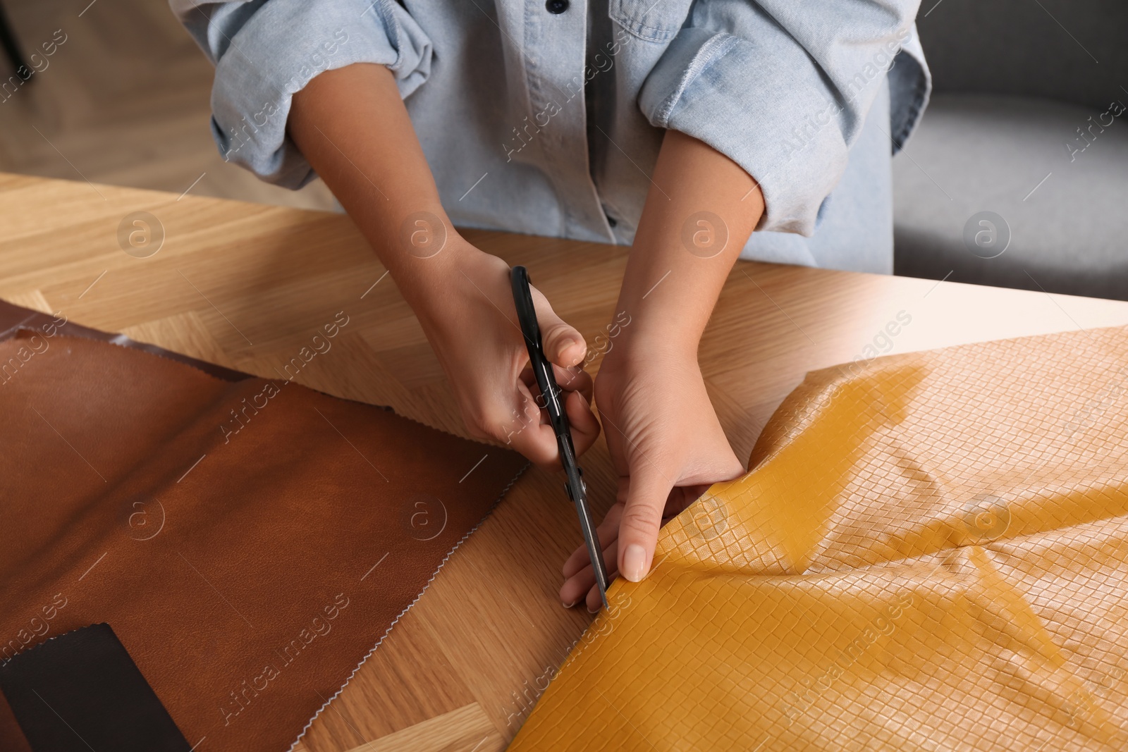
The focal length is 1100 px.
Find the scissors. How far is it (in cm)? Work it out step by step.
Location: (558, 422)
Opposite edges: (517, 266), (605, 605)
Apparent span = √((605 − 517)² + (605 − 266)²) = 350 px
Physical span ≈ 19.0 cm
Distance = focal length × physical span ÷ apparent span = 1100 × 19.0 ÷ 350 = 59.7 cm
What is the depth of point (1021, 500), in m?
0.57
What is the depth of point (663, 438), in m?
0.60
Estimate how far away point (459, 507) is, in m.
0.63
